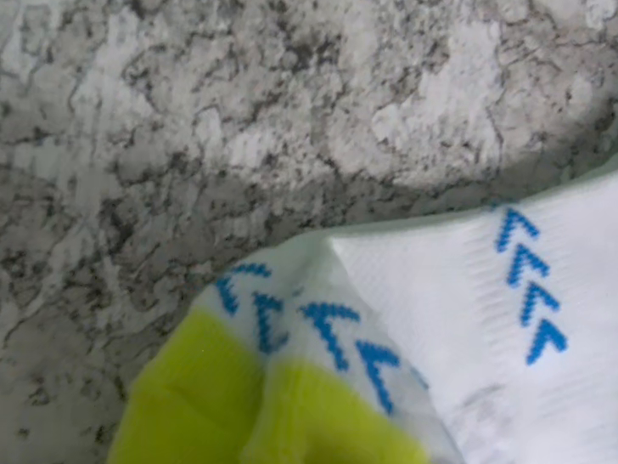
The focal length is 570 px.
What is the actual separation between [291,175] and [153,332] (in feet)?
0.152

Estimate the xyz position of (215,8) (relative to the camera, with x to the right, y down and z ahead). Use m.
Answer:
(-0.021, -0.045, 0.122)

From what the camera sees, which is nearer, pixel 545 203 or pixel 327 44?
pixel 327 44

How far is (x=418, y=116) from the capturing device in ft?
0.506

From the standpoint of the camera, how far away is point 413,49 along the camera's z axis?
0.153m

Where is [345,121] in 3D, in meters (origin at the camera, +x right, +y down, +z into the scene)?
(0.007, -0.024, 0.142)

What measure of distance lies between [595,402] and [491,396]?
33mm

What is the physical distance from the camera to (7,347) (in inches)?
3.93

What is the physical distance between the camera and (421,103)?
0.507 ft

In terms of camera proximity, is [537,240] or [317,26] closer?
[317,26]

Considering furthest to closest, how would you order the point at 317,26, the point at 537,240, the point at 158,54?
the point at 537,240
the point at 317,26
the point at 158,54

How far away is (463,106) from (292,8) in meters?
0.055

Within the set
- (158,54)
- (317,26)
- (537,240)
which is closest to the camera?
(158,54)

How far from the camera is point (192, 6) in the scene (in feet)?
0.392

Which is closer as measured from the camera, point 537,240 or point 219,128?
point 219,128

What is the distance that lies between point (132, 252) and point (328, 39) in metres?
0.066

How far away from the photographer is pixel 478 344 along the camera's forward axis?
148mm

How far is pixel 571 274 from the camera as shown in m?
0.162

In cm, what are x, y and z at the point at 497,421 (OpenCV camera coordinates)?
(4.4, 4.4, 15.2)

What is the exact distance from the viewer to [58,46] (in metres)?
0.104

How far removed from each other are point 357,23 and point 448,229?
0.050 m

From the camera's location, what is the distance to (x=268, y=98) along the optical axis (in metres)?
0.130
